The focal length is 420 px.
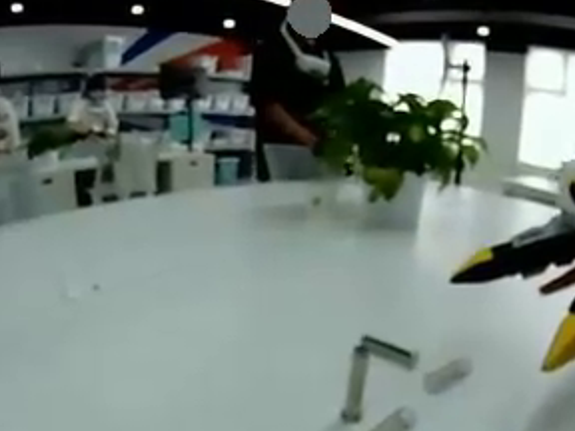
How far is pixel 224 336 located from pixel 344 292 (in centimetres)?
18.8

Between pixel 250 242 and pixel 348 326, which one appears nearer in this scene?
pixel 348 326

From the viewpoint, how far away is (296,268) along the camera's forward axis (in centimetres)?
61.5

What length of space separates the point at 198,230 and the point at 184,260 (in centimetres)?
20.6

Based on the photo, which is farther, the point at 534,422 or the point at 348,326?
the point at 348,326

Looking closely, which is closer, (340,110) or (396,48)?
(340,110)

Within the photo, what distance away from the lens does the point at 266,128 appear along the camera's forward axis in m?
1.589

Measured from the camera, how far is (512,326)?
44.0 centimetres

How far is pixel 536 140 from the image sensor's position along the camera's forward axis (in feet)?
13.596

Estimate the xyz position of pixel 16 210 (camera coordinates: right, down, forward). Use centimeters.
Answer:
(-72.4, -5.0, 97.8)

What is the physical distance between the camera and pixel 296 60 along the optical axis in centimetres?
146.3

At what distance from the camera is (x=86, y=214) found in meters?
0.994

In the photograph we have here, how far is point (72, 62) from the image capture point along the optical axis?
4.522 meters

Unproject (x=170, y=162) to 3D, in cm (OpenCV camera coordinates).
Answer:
(-85.3, -41.0, 303.6)

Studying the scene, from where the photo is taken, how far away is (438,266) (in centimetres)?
65.8

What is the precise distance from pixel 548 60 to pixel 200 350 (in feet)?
16.678

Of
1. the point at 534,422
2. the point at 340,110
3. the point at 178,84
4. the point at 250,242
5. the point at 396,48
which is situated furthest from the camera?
the point at 396,48

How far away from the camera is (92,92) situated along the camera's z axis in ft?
15.449

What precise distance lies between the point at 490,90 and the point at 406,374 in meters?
5.014

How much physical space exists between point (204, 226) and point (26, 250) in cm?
36.7

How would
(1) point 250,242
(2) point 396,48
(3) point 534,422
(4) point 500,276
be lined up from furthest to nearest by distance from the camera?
(2) point 396,48 → (1) point 250,242 → (4) point 500,276 → (3) point 534,422

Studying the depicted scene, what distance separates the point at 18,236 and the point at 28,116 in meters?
4.443

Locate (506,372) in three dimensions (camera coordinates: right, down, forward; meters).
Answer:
(0.207, 0.140, 0.340)
